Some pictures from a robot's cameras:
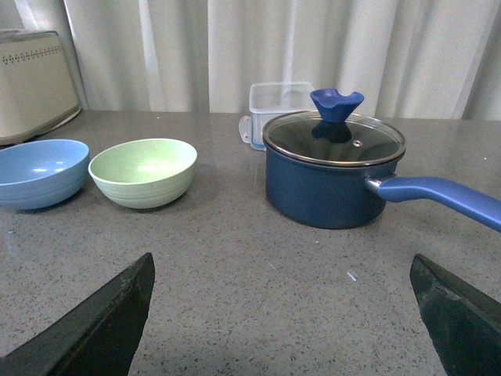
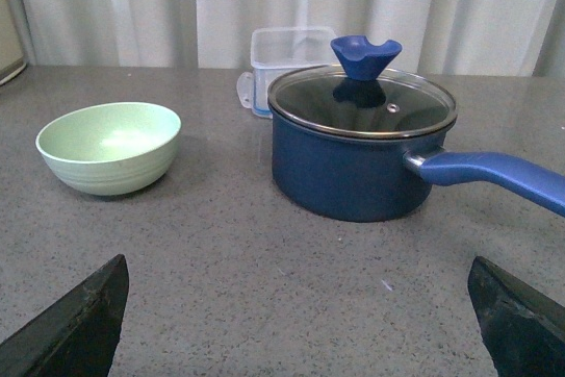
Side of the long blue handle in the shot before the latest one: right.
